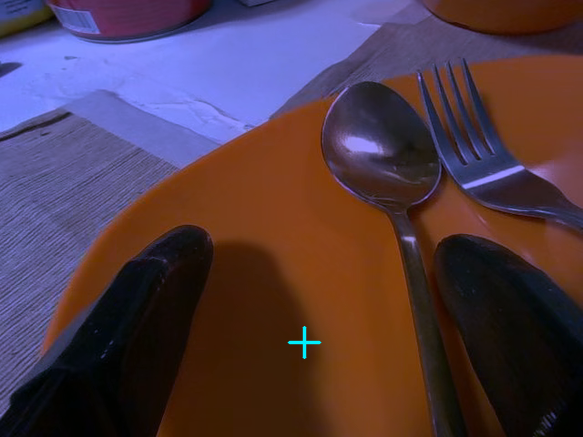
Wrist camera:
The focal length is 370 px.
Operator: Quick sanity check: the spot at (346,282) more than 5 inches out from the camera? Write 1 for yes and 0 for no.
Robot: 0
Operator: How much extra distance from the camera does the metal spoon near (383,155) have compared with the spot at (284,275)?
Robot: Approx. 0.8 inches
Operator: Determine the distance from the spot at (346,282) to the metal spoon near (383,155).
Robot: Approx. 1.8 inches
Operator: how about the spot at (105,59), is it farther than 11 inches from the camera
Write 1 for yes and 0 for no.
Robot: 0
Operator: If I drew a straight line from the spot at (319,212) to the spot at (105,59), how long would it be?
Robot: Approx. 7.1 inches
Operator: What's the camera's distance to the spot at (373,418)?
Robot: Approx. 3.2 inches
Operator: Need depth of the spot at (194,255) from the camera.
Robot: Approx. 3.5 inches
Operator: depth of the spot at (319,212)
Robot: Approx. 4.5 inches
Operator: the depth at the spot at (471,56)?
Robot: Approx. 7.4 inches
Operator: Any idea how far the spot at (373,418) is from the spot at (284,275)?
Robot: Approx. 1.6 inches
